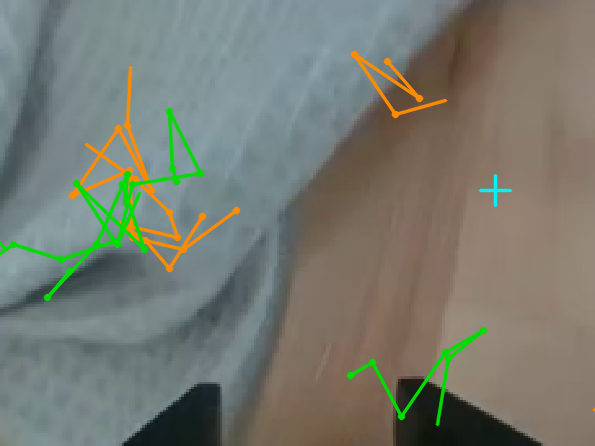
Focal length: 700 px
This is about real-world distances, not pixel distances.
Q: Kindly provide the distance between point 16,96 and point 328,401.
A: The distance is about 0.119 metres.
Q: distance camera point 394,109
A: It's about 0.193 metres away.
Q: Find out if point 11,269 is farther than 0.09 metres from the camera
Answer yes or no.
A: yes
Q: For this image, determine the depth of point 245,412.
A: Roughly 0.178 metres.
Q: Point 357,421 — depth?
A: Roughly 0.177 metres.
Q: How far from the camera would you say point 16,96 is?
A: Roughly 0.193 metres from the viewpoint.
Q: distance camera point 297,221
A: 0.188 metres.
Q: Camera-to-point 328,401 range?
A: 0.178 metres from the camera.
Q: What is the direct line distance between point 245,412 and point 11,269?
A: Approximately 0.070 metres.
